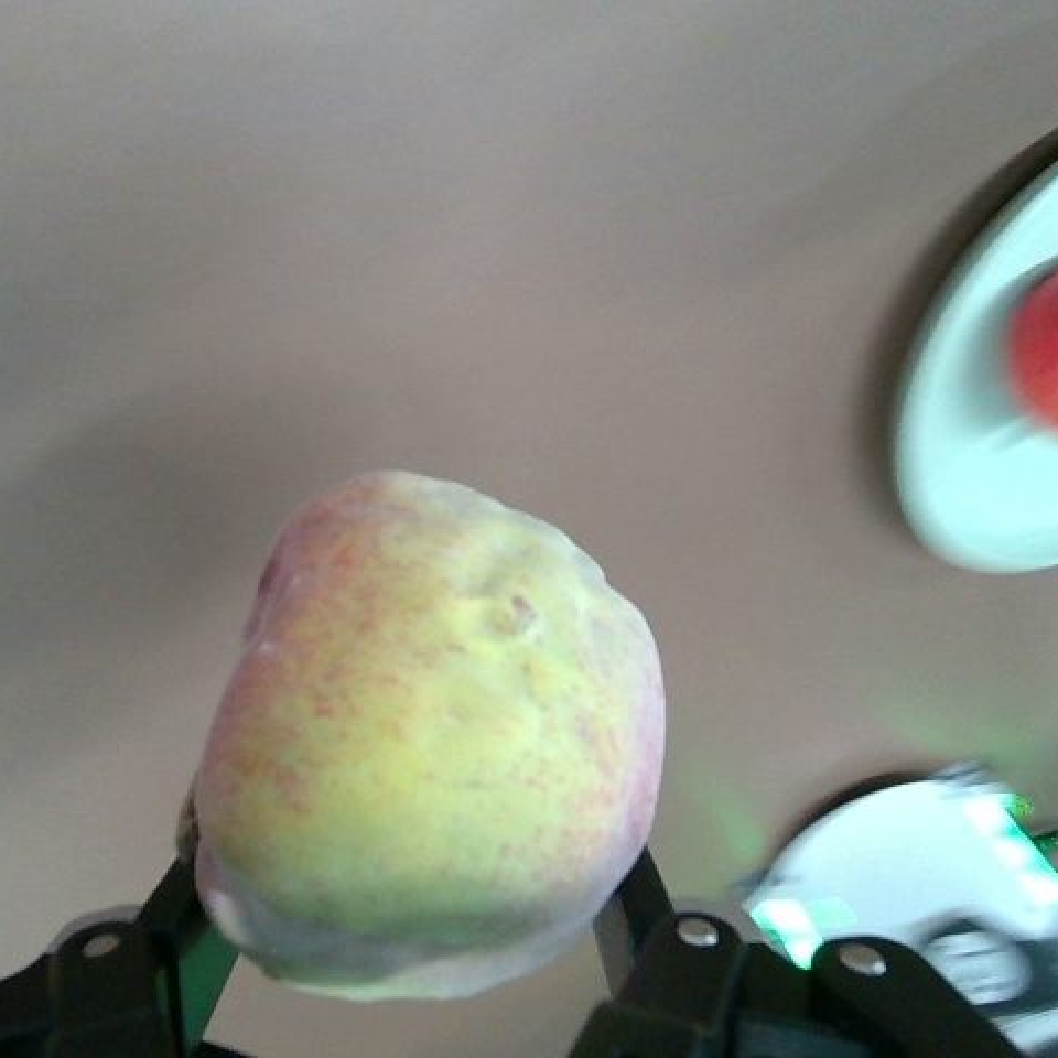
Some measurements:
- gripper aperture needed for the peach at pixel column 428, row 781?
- 6.1 cm
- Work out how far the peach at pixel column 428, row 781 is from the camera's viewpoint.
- 10.1 cm
